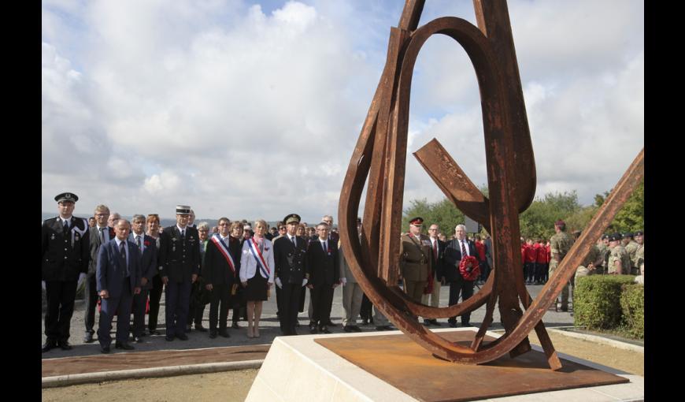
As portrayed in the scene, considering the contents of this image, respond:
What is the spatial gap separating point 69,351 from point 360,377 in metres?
5.02

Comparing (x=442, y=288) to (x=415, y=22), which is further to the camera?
(x=442, y=288)

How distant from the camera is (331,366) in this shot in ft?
13.1

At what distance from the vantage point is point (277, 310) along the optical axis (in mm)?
11133

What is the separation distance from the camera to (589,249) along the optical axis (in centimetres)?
368

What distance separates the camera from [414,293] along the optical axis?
9.17 meters

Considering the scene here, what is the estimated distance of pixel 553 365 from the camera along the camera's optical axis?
13.2 ft

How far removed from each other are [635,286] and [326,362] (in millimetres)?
6785

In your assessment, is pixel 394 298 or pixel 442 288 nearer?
pixel 394 298

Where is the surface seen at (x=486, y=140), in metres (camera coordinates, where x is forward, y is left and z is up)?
(4.33, -1.15, 0.48)

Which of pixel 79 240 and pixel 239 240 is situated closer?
pixel 79 240

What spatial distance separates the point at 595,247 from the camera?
12.0 m

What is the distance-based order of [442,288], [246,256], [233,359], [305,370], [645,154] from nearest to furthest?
[645,154], [305,370], [233,359], [246,256], [442,288]

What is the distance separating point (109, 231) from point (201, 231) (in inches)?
57.9

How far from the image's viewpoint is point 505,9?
4.59 metres

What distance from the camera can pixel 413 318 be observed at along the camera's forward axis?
4406 mm

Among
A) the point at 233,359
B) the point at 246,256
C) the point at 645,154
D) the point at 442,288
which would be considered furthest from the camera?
the point at 442,288

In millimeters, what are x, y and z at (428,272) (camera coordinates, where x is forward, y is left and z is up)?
(9414, -1502, -1242)

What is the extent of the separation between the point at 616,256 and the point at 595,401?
955cm

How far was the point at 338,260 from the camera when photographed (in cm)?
929

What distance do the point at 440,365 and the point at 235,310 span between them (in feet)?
19.1

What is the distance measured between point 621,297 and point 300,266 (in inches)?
212

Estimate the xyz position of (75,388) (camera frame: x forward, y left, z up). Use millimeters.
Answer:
(5457, 2692, -1897)
